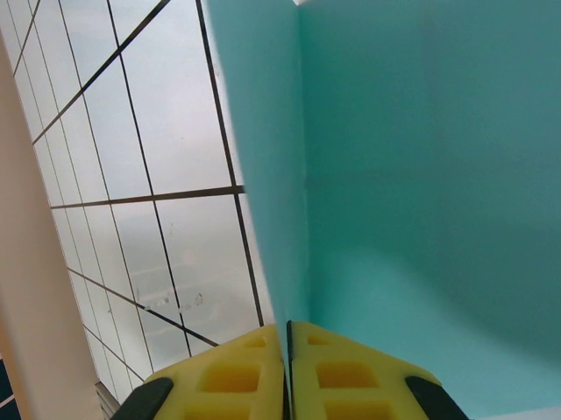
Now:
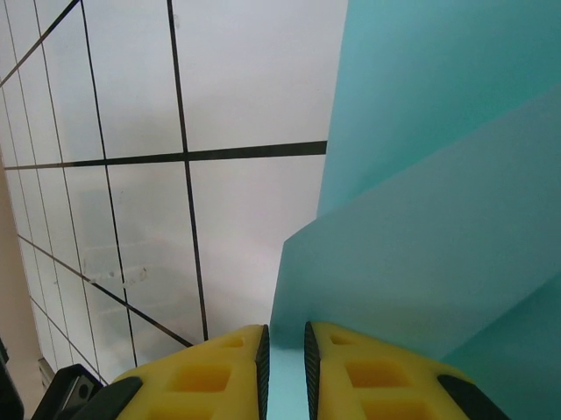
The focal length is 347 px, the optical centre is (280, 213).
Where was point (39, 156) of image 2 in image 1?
[86, 195]
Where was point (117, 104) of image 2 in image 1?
[161, 145]
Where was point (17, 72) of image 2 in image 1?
[60, 120]
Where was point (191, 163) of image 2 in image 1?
[240, 195]
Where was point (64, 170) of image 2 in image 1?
[111, 206]
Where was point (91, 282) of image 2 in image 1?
[146, 309]
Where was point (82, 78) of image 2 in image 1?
[125, 122]
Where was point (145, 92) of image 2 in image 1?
[188, 133]
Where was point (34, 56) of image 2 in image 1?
[76, 105]
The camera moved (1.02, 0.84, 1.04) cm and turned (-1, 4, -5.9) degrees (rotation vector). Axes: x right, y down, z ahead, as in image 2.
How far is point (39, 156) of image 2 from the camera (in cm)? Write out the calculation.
In image 1: (86, 195)
Lens distortion: small
Without the rotation = (86, 195) rotated by (1, -4, 5.9) degrees = (56, 166)
Disparity in x = 56 − 39 = 17 px
Pixels from centre = 56 − 280 = -224 px
Depth = (focal length × move right − pixels from centre × move ahead) ÷ disparity = (347 × 1.02 − (-224) × 1.04) ÷ 17 = (353.94 − (-232.96)) ÷ 17 = 586.9 ÷ 17 = 34.5 cm
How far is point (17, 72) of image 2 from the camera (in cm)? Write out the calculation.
In image 1: (60, 120)
Lens distortion: small
Without the rotation = (60, 120) rotated by (1, -4, 5.9) degrees = (35, 84)
Disparity in x = 35 − 17 = 18 px
Pixels from centre = 35 − 280 = -245 px
Depth = (focal length × move right − pixels from centre × move ahead) ÷ disparity = (347 × 1.02 − (-245) × 1.04) ÷ 18 = (353.94 − (-254.8)) ÷ 18 = 608.74 ÷ 18 = 33.8 cm
